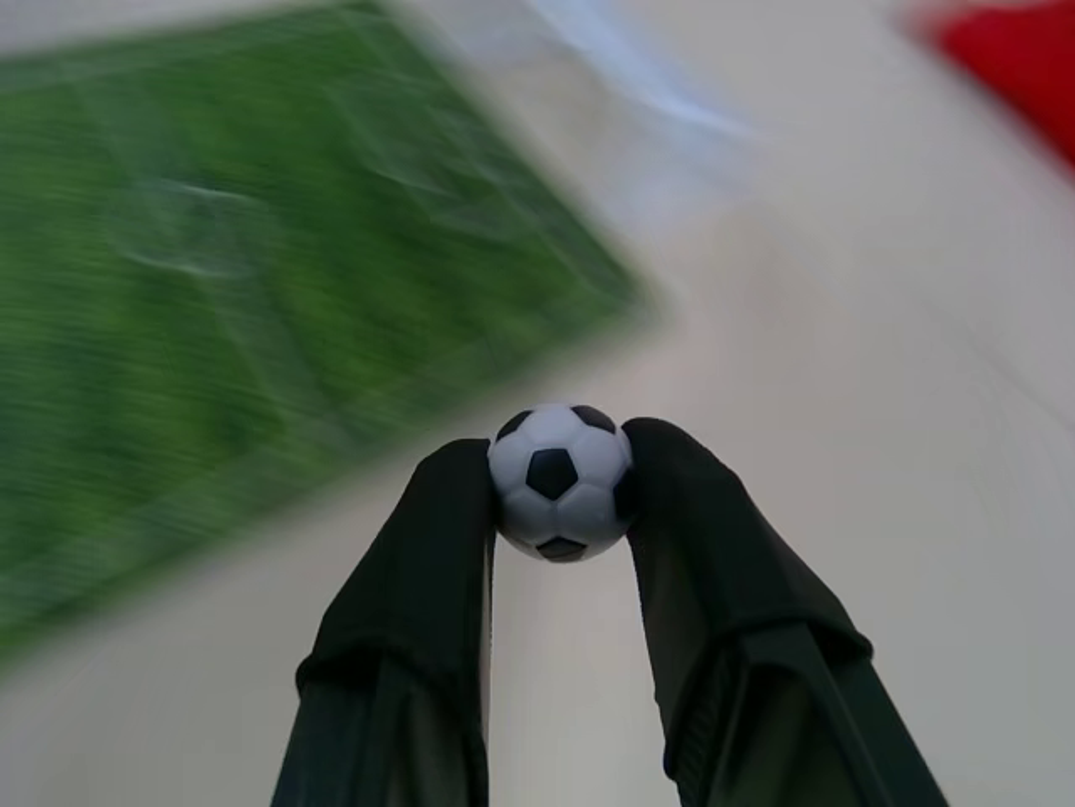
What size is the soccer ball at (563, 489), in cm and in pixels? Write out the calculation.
True size: about 2.1 cm
Edge pixels: (553, 405), (573, 561)
Size in pixels = sqrt((573 - 553)^2 + (561 - 405)^2) = 157 px
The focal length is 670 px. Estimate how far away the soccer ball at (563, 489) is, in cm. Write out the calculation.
Distance from the camera = focal length * true size / size in pixels = 670 * 2.1 / 157 = 9.0 cm
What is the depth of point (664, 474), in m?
0.081
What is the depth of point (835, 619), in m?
0.062
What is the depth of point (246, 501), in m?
0.156
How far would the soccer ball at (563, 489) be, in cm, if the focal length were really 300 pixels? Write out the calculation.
Distance from the camera = focal length * true size / size in pixels = 300 * 2.1 / 157 = 4.0 cm
